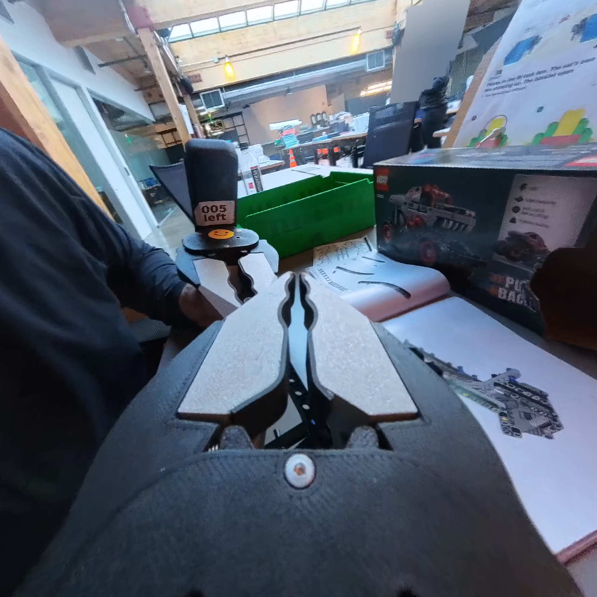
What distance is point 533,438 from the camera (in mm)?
166

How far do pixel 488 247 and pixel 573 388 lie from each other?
5.21 inches

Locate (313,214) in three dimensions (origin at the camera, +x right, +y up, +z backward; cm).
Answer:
(2.9, 16.1, -47.7)

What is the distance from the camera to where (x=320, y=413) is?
0.246 feet

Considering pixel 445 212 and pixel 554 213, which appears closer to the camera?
pixel 554 213

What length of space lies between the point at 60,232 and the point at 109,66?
7.166m

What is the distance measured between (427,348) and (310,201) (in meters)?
0.330

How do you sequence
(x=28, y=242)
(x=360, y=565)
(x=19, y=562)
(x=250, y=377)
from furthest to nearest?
(x=28, y=242) → (x=19, y=562) → (x=250, y=377) → (x=360, y=565)

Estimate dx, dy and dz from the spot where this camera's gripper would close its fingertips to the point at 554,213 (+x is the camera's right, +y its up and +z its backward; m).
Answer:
(0.194, 0.050, -0.036)

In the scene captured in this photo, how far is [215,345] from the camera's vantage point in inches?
3.33

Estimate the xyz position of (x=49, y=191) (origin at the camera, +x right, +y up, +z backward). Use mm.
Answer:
(-280, 121, -283)

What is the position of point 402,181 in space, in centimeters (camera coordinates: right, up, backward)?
(13.4, 15.2, -32.4)

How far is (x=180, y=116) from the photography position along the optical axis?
4.345 m

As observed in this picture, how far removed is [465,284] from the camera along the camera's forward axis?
290mm

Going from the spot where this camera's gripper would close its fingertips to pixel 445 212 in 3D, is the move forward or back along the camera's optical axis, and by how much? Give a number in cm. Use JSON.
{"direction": "forward", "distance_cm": 12.6}

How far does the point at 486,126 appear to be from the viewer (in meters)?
0.358

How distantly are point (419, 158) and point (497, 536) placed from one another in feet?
1.269

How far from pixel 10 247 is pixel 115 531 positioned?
30.0 cm

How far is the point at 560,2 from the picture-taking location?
0.296m

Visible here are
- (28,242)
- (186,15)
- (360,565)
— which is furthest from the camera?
(186,15)

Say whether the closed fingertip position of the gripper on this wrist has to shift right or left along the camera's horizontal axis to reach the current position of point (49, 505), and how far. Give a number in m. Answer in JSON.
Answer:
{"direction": "left", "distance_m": 0.194}

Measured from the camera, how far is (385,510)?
0.146 ft

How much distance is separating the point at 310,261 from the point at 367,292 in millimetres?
195

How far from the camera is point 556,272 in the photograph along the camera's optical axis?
20.4cm

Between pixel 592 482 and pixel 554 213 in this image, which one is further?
pixel 554 213

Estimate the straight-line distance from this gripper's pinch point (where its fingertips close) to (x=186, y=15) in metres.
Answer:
5.915

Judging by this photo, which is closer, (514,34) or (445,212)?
(445,212)
